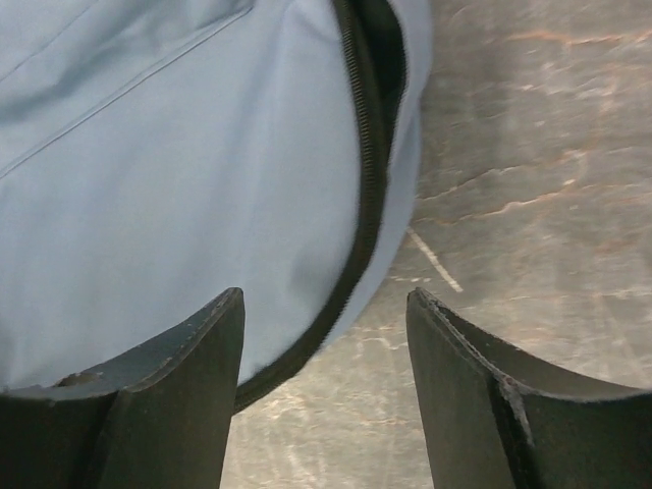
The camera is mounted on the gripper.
### The blue-grey backpack at <162, 143> is how far from the camera in millimetres? No need to be exact. Use a full sentence.
Relative to the camera, the blue-grey backpack at <162, 143> sits at a depth of 228 mm.

### Could you tell me how far to the left or right the blue-grey backpack at <162, 143> is from the fingers in millimetres? No need to be exact. Use a full sentence.
Centering the tool tip on the blue-grey backpack at <162, 143> calls for a sideways translation of 85 mm left.

### Given the gripper's current pointing direction, how far ahead of the fingertips is the dark zipper at <375, 129> in millimetres? No need to be exact. Use a full sentence.
To be level with the dark zipper at <375, 129>, the gripper must still advance 63 mm.

### Would lining up on the dark zipper at <375, 129> mean heading right?
Yep.

